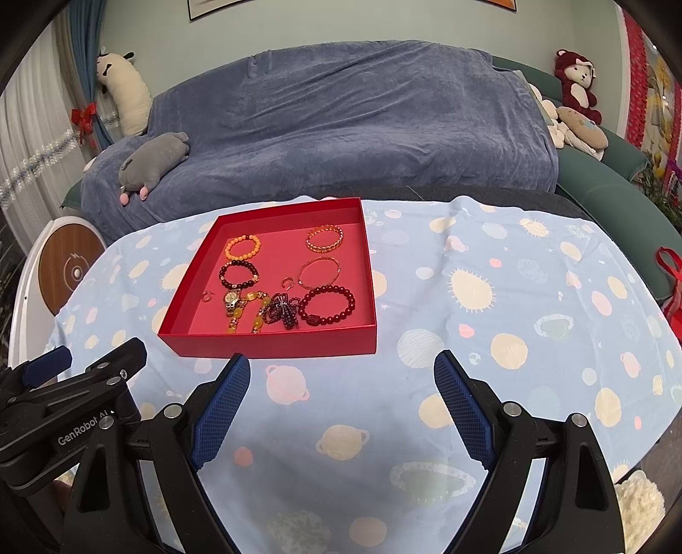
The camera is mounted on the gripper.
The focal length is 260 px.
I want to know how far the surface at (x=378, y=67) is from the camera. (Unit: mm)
The surface at (x=378, y=67) lies at roughly 981 mm from the camera.
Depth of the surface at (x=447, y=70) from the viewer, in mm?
The range from the camera to the surface at (x=447, y=70) is 962 mm.
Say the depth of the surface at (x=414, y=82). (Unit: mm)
In this image, the depth of the surface at (x=414, y=82) is roughly 966 mm.
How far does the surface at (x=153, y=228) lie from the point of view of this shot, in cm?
In camera coordinates, the surface at (x=153, y=228) has a depth of 53.5 cm.
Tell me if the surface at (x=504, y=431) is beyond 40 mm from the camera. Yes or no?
yes
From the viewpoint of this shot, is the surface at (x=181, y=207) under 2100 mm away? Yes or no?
yes
